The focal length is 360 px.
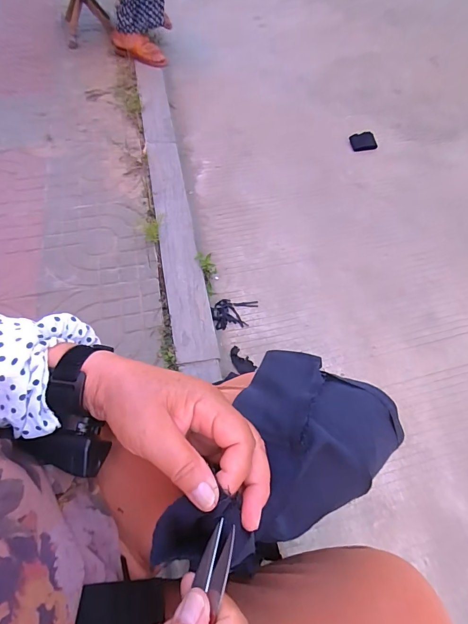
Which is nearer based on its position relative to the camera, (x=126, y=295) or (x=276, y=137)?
(x=126, y=295)

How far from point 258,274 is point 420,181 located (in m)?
0.805

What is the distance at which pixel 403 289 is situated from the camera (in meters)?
1.095

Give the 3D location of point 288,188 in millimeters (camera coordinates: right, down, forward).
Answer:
(197, -446, 1282)

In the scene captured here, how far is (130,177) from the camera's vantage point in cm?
113.6

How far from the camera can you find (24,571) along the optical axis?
0.199 metres

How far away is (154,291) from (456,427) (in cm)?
84.2

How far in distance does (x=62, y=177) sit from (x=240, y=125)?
29.47 inches

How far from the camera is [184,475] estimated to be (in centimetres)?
23.2

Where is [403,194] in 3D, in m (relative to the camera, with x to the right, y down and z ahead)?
(0.639, -0.446, 1.345)

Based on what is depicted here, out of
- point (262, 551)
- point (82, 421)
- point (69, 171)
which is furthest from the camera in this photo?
point (69, 171)

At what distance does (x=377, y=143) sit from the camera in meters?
1.437

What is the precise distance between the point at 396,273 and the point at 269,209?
1.549 feet

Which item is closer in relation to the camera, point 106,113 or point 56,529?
point 56,529

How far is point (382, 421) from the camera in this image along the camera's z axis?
332 millimetres

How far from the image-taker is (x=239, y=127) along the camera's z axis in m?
1.463

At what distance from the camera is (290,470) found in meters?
0.276

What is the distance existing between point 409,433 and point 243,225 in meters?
0.787

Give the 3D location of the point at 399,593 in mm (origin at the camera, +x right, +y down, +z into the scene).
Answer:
(135, 230, 291)

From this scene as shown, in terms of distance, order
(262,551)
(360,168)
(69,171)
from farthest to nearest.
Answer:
1. (360,168)
2. (69,171)
3. (262,551)

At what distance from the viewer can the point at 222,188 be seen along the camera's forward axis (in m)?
1.285

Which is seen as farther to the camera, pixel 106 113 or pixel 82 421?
pixel 106 113

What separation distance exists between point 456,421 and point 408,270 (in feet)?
1.573
